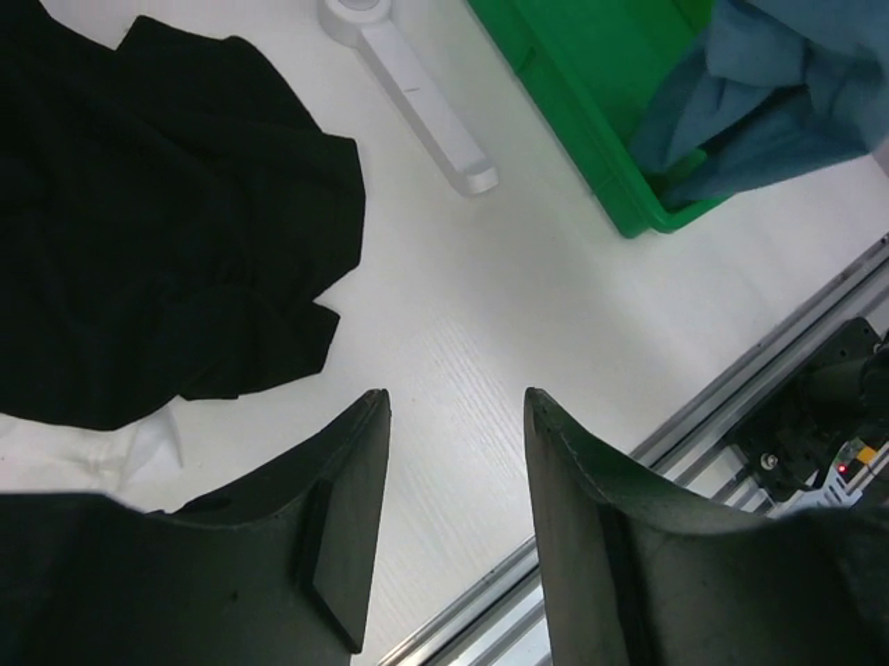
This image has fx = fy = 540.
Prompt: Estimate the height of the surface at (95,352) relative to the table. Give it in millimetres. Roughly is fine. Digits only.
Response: 67

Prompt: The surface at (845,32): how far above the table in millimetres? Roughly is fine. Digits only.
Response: 215

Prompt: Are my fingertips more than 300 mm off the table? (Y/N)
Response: N

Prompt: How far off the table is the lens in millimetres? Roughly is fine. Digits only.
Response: 381

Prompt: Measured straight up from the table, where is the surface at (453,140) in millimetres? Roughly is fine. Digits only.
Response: 19

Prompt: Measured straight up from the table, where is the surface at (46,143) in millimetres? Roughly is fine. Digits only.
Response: 34

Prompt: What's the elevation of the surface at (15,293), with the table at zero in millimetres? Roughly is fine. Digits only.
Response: 68

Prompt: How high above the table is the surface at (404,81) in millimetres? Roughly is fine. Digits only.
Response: 19

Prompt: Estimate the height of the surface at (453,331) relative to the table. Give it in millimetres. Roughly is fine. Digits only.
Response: 0

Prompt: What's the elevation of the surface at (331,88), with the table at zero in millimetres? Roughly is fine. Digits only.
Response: 0

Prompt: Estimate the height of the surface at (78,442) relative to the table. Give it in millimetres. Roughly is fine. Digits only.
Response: 40

